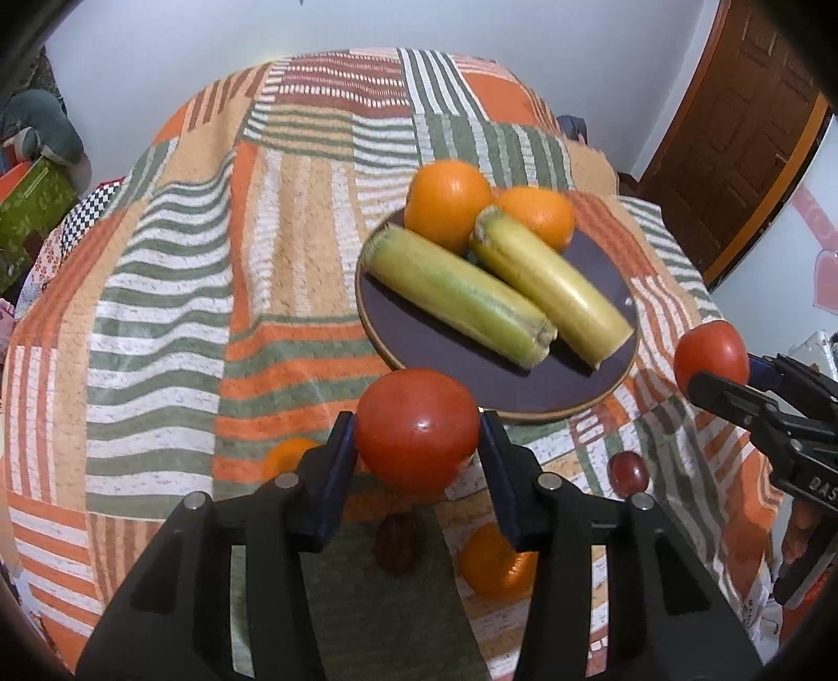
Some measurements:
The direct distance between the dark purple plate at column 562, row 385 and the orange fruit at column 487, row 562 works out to 100 mm.
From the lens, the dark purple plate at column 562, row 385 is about 161 mm away.
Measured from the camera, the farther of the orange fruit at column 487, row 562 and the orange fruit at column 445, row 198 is the orange fruit at column 445, row 198.
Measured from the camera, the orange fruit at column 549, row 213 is 195 mm away.
